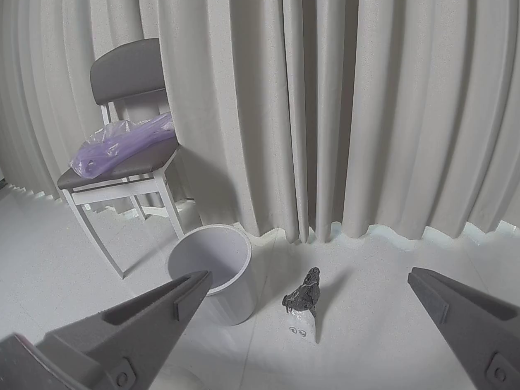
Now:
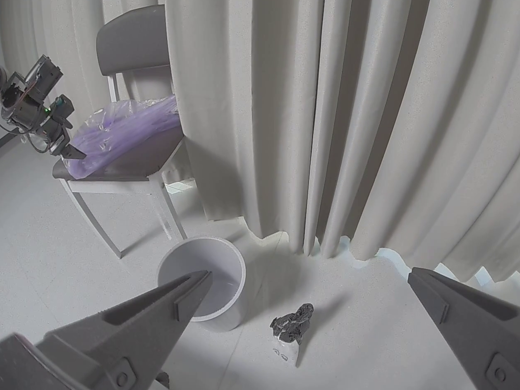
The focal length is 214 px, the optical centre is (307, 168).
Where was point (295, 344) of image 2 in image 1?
[310, 315]
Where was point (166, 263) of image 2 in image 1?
[171, 256]
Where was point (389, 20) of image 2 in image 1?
[331, 22]
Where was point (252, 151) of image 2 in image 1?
[241, 145]
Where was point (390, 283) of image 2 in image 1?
[388, 254]
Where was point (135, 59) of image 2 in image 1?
[127, 87]
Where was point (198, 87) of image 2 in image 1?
[189, 99]
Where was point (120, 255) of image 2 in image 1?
[122, 275]
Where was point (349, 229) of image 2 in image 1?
[337, 213]
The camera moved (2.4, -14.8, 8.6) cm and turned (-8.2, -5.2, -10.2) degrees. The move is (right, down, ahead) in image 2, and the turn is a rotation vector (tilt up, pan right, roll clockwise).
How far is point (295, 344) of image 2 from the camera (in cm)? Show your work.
Match in image 1: (310, 315)
Lens distortion: too large to triangulate
Depth ~ 46.6 cm
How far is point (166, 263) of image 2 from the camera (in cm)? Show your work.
Match in image 1: (171, 256)
Lens distortion: too large to triangulate
Depth ~ 46.0 cm
